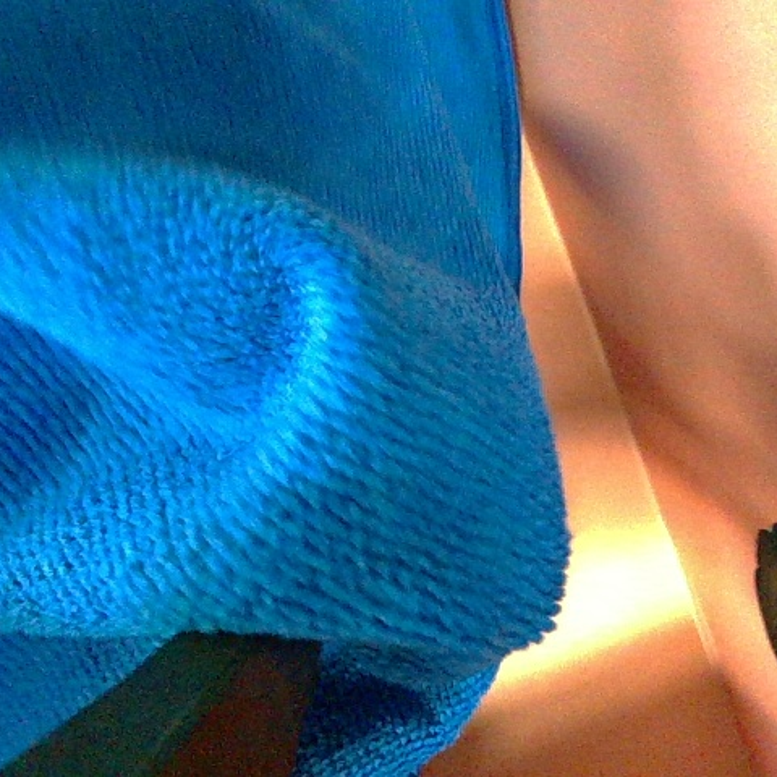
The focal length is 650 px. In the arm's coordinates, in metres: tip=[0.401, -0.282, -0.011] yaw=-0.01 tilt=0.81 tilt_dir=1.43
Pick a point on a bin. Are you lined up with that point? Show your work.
Bin: at (722, 275)
Going straight down, the gripper lands at: (530, 541)
Error right in the image ≈ 0.031 m
Error up in the image ≈ 0.042 m
Image right, in the arm's axes = (cos(yaw), sin(yaw)) = (cos(-0.01), sin(-0.01)) = (1.000, -0.010)
Image up, in the arm's axes = (-sin(yaw), cos(yaw)) = (0.010, 1.000)
Move = error right × image right + error up × image up = 0.031 × (1.000, -0.010) + 0.042 × (0.010, 1.000) = (0.031, 0.042) m
New position = tip + move = (0.401, -0.282) + (0.031, 0.042) = (0.432, -0.240) m
Distance to move = √(0.031² + 0.042²) = 0.052 m
Lined up (within 0.02 m)? 0.052 ≥ 0.02, so no
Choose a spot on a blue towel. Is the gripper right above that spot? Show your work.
Blue towel: at (237, 371)
Going straight down, the gripper lands at: (530, 541)
Error right in the image ≈ -0.040 m
Error up in the image ≈ 0.018 m
Image right, in the arm's axes = (cos(yaw), sin(yaw)) = (cos(-0.01), sin(-0.01)) = (1.000, -0.010)
Image up, in the arm's axes = (-sin(yaw), cos(yaw)) = (0.010, 1.000)
Move = error right × image right + error up × image up = -0.040 × (1.000, -0.010) + 0.018 × (0.010, 1.000) = (-0.040, 0.018) m
New position = tip + move = (0.401, -0.282) + (-0.040, 0.018) = (0.361, -0.264) m
Distance to move = √((-0.040)² + 0.018²) = 0.044 m
Lined up (within 0.02 m)? 0.044 ≥ 0.02, so no
